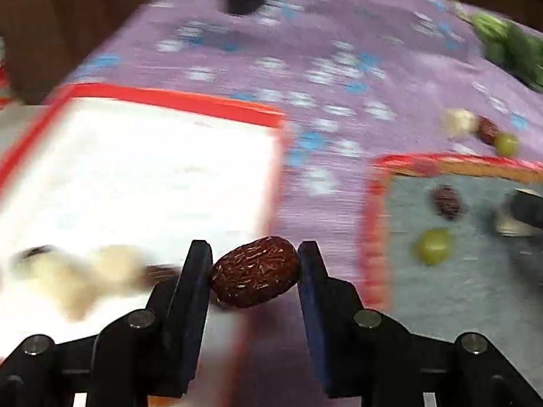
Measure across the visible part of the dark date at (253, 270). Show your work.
Physical size ≈ 2.0 cm
Edges: (244, 244), (265, 301)
Size in pixels = √((265 − 244)² + (301 − 244)²) = 61 px
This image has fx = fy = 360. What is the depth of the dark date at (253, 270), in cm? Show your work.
Depth = focal length × physical size / size in pixels = 360 × 2.0 / 61 = 11.8 cm
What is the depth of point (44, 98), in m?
1.482
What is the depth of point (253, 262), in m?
0.110
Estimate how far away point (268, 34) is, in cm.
43.2
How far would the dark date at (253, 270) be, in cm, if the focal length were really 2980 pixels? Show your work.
Depth = focal length × physical size / size in pixels = 2980 × 2.0 / 61 = 97.7 cm
